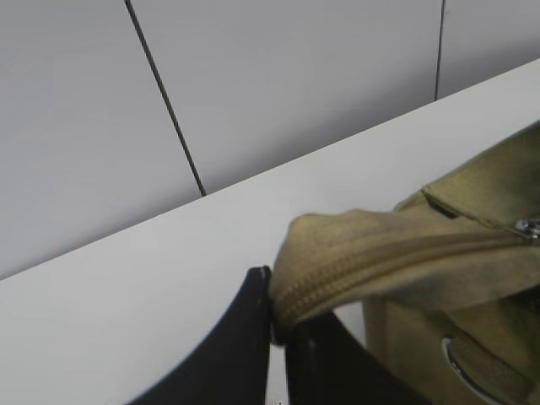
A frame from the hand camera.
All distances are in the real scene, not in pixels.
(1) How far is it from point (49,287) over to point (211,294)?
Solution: 185 mm
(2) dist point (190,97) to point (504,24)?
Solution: 487 mm
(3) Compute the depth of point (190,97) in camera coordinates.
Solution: 466 mm
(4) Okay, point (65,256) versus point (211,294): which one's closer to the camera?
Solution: point (211,294)
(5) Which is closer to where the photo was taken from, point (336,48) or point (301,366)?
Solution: point (301,366)
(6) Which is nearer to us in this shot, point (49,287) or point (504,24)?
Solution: point (49,287)
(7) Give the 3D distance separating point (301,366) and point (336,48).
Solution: 494 mm
